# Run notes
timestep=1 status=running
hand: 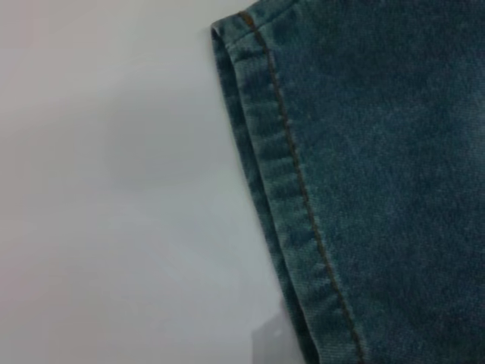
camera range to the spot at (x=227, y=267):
199mm
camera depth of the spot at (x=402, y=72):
182mm
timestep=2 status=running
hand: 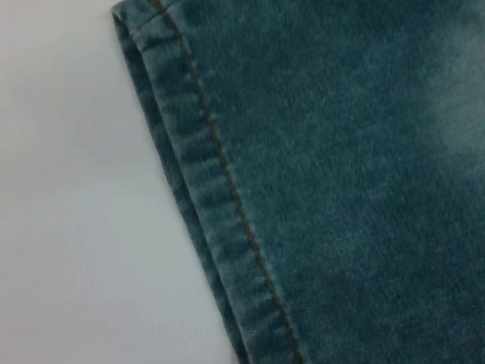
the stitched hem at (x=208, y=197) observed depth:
201mm
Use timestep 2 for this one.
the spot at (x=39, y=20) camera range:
215mm
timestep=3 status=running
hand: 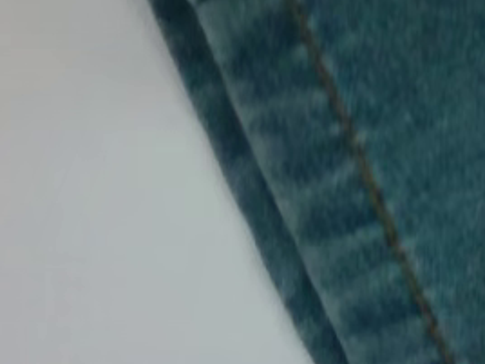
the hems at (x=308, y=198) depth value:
187mm
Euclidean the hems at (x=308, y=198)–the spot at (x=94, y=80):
43mm
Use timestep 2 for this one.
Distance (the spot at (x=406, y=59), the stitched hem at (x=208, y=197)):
81mm
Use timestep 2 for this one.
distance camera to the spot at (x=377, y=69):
189mm
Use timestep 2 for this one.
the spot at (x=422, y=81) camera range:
187mm
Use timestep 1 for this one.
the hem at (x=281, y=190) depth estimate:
191mm
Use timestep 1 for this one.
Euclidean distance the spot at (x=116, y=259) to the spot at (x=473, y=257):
148mm
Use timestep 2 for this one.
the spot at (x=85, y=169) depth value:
213mm
